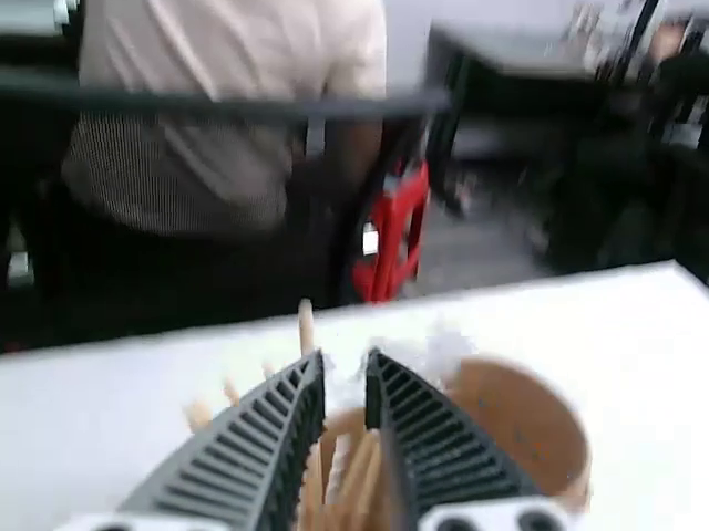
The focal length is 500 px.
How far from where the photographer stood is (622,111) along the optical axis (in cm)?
169.3

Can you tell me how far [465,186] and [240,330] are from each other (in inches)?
78.33

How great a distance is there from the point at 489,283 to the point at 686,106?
2.743ft

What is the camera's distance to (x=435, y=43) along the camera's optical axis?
221.8 centimetres

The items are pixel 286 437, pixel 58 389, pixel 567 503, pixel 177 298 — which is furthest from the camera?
pixel 177 298

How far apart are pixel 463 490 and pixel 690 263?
189.8 cm

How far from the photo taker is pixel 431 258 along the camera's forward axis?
1838mm

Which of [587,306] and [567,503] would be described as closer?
[567,503]

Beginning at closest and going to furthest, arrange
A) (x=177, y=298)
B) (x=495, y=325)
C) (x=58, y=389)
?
(x=58, y=389), (x=495, y=325), (x=177, y=298)

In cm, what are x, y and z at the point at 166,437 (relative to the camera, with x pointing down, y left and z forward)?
(12.7, 14.0, 37.3)

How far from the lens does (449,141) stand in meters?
2.12

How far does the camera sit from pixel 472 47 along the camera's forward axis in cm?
192.8

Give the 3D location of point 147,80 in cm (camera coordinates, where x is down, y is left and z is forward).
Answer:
(-20.6, 22.9, 55.4)

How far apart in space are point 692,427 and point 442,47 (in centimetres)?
211.9

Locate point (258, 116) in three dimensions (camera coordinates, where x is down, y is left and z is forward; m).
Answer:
(-0.138, 0.089, 0.460)

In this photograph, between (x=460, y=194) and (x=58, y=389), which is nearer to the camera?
(x=58, y=389)

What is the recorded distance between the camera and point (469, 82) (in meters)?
2.21

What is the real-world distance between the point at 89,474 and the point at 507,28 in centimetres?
246.0

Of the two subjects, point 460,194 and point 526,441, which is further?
point 460,194

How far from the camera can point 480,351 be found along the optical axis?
1.599 feet

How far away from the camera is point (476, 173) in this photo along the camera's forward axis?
2452 millimetres

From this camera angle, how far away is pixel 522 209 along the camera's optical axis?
2.23 meters

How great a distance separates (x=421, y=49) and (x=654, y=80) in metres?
0.94
